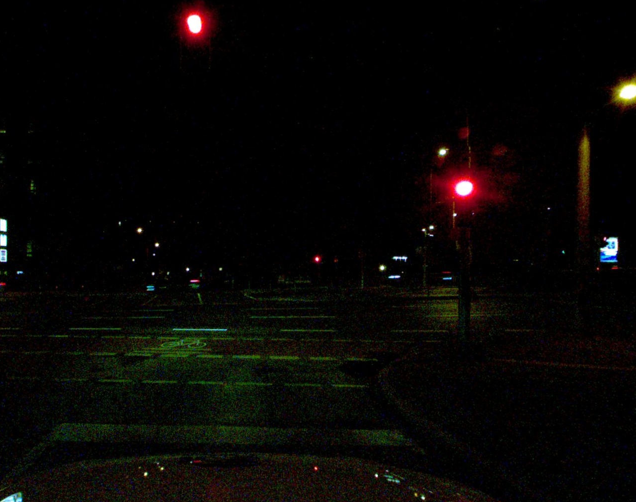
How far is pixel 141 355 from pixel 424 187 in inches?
1813

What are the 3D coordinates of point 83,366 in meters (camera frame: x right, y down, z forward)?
(-3.85, 1.90, 7.39)

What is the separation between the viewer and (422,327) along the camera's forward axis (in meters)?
14.7

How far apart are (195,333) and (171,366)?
4.37m

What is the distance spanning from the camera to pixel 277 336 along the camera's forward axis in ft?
39.0

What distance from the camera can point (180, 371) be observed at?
7.46m

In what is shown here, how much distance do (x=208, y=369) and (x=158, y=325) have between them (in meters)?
6.78

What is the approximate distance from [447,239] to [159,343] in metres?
45.6

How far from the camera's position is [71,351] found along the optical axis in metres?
8.85

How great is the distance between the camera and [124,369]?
727 cm

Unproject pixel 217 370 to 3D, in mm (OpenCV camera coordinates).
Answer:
(-1571, 1860, 7420)

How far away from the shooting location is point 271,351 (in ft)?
31.7

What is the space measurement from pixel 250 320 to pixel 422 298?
10.9 metres

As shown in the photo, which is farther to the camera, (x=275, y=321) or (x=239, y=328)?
(x=275, y=321)

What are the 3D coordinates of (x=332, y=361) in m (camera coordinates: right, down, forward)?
(0.23, 1.96, 8.91)

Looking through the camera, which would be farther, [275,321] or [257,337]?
[275,321]

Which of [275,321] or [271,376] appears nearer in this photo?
[271,376]

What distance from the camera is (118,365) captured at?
7.57m

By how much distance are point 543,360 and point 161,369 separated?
248 inches

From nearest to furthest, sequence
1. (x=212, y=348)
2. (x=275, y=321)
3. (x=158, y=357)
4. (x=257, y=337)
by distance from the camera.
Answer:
(x=158, y=357) < (x=212, y=348) < (x=257, y=337) < (x=275, y=321)

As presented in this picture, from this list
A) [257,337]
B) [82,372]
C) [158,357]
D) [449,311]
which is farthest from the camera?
[449,311]

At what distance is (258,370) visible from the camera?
25.6 ft

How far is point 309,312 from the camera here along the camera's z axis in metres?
18.5
